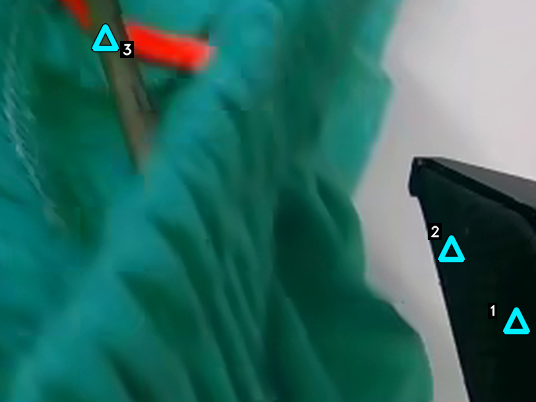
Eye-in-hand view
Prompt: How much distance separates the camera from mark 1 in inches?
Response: approximately 3.3 inches

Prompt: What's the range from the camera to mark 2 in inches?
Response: approximately 3.8 inches

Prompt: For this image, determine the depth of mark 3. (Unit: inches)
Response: approximately 3.9 inches

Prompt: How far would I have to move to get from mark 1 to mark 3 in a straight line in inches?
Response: approximately 2.2 inches

